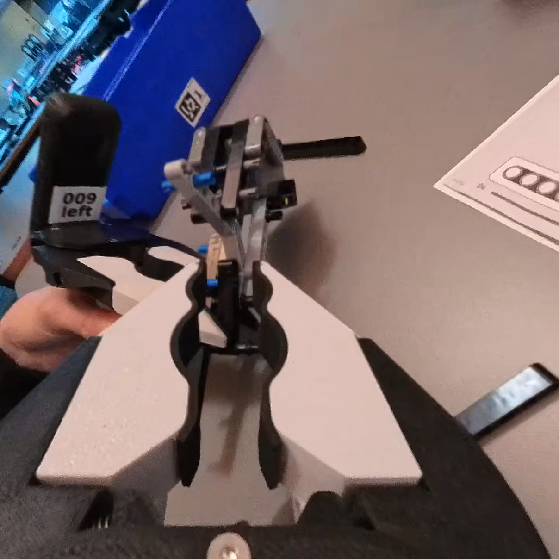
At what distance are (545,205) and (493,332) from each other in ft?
0.183

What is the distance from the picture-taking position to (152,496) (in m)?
0.068

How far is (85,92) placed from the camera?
0.496 m

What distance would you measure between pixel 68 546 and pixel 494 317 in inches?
6.10

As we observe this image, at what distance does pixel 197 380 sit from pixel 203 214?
11.4 centimetres

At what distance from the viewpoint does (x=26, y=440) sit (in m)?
0.061

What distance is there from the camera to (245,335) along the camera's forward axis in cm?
17.8

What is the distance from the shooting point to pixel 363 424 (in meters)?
0.074

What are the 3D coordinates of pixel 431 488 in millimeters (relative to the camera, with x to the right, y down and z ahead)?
(24, 35, 64)

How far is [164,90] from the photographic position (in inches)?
14.74

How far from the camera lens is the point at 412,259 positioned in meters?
0.188

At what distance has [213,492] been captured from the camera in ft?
0.599

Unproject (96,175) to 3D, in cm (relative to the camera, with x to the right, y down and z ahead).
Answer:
(-12.5, -7.0, 24.0)

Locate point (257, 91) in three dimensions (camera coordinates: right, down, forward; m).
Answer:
(-0.027, -0.190, 0.390)

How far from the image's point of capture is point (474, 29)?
24.5cm
